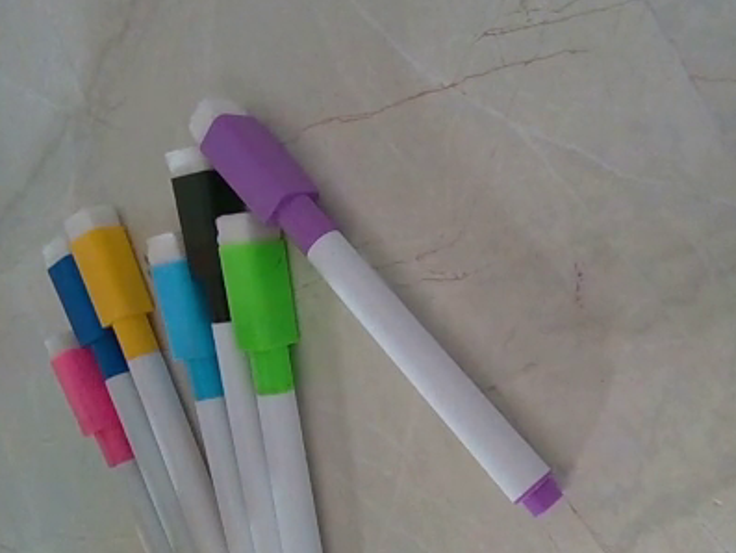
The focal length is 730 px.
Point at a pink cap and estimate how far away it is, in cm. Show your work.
Pixel: (76, 373)
Endpoints: (67, 349), (119, 462)
Apparent span = √((119 - 67)² + (462 - 349)²) = 124 px
Actual span ≈ 3.5 cm
Depth = focal length · actual span / apparent span = 730 · 3.5 / 124 = 20.6 cm
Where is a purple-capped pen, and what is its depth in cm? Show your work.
Pixel: (238, 145)
Endpoints: (203, 103), (547, 509)
Apparent span = √((547 - 203)² + (509 - 103)²) = 532 px
Actual span ≈ 11.4 cm
Depth = focal length · actual span / apparent span = 730 · 11.4 / 532 = 15.6 cm
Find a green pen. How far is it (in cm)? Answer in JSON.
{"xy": [254, 262], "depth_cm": 16.1}
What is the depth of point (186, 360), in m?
0.183
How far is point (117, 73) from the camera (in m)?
0.185
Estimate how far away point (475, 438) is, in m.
0.145
